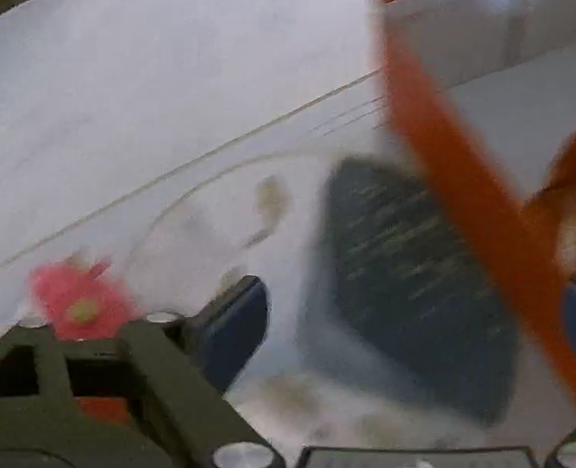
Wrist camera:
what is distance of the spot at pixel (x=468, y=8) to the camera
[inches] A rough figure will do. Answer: Looks like 13 inches.
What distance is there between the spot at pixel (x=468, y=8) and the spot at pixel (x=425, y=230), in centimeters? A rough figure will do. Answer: It's about 14 centimeters.
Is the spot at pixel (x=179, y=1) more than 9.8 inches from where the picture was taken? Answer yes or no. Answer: yes
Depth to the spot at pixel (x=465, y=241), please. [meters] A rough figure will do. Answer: The camera is 0.33 meters from the spot at pixel (x=465, y=241).
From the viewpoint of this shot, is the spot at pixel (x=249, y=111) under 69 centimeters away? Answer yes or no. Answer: yes
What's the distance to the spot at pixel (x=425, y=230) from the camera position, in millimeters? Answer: I'd say 344 millimeters.
